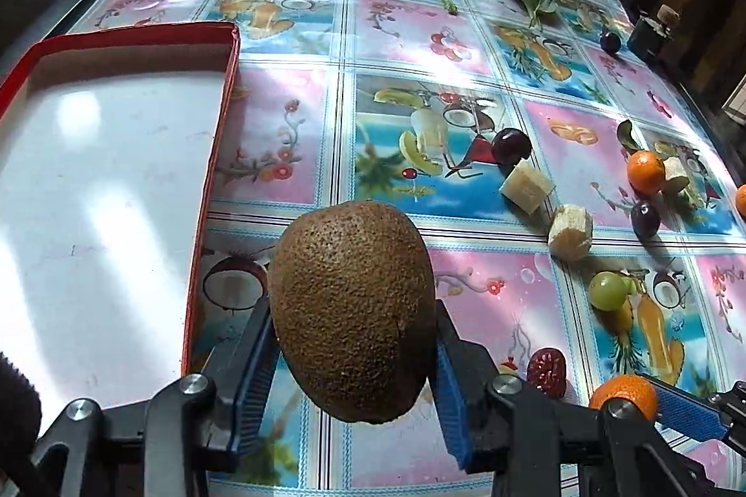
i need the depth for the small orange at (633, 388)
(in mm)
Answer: 130 mm
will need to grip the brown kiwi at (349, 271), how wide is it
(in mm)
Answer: 42 mm
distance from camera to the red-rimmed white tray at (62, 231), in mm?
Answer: 192 mm
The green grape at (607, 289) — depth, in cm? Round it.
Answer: 20 cm
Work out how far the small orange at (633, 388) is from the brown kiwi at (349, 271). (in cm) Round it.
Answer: 15 cm
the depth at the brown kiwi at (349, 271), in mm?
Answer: 96 mm
